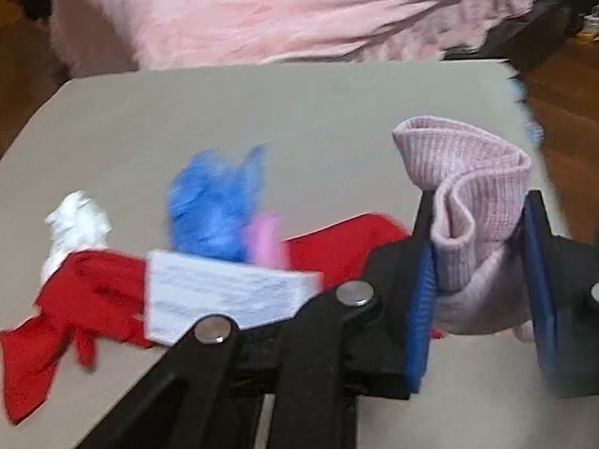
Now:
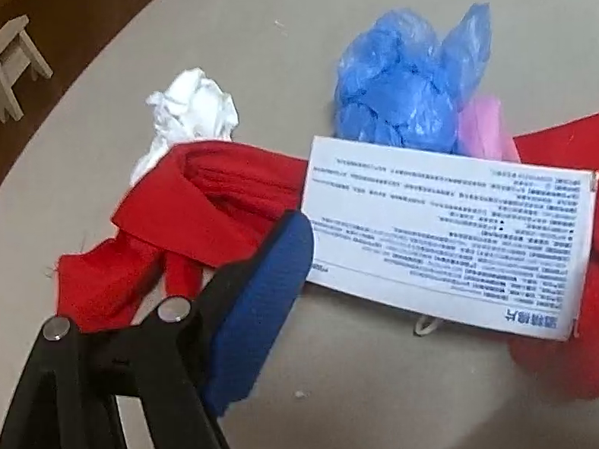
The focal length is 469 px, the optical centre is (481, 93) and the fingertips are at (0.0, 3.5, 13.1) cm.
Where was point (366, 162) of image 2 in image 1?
[181, 266]
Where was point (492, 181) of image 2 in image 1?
[247, 280]
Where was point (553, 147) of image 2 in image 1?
[314, 247]
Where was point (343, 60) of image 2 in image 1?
[170, 189]
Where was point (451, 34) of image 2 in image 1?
[238, 171]
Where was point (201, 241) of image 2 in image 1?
[94, 318]
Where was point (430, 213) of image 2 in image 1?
[215, 298]
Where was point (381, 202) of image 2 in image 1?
[189, 292]
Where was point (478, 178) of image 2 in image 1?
[239, 277]
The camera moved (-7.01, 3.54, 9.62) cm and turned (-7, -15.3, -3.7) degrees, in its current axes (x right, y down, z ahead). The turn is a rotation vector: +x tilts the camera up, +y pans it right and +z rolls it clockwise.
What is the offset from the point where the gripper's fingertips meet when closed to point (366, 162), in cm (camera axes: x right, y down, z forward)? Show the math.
Match in image 1: (181, 266)
Lens distortion: too large to triangulate
Estimated depth ≈ 15.7 cm
Right of the camera ≈ -4.0 cm
Down from the camera ≈ 2.4 cm
Offset = (right, down, depth) − fingertips = (-4.0, 2.4, 15.7) − (0.0, 3.5, 13.1) = (-4.0, -1.1, 2.6) cm
Between the fingers? no
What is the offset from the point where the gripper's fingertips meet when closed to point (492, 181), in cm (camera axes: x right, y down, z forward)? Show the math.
Match in image 1: (247, 280)
Lens distortion: too large to triangulate
Estimated depth ≈ 14.4 cm
Right of the camera = (x − centre x) × depth / focal length = (492 − 481) × 14.4 / 469 = 0.3 cm
Down from the camera = (y − centre y) × depth / focal length = (181 − 93) × 14.4 / 469 = 2.7 cm
Offset = (right, down, depth) − fingertips = (0.3, 2.7, 14.4) − (0.0, 3.5, 13.1) = (0.3, -0.8, 1.3) cm
Between the fingers? maybe
